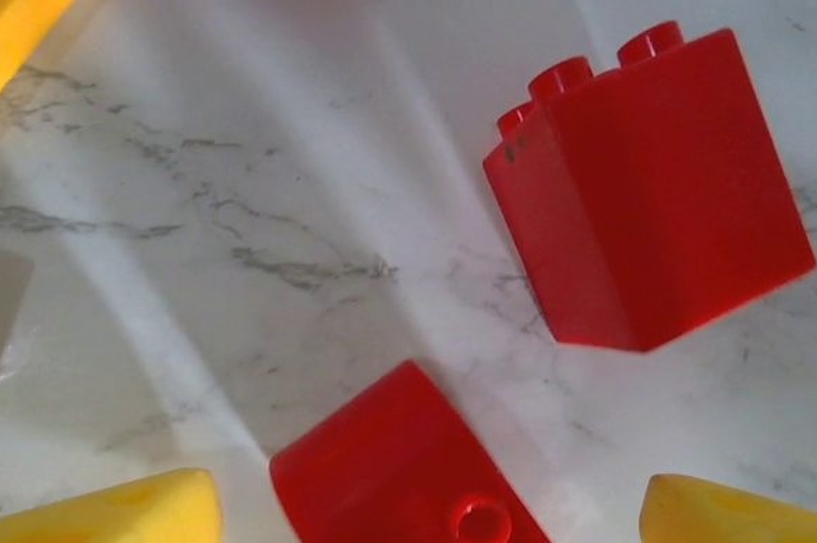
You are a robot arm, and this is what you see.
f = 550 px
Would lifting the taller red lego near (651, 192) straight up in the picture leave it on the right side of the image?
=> yes
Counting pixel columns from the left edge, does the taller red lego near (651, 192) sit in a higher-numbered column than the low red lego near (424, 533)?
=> yes
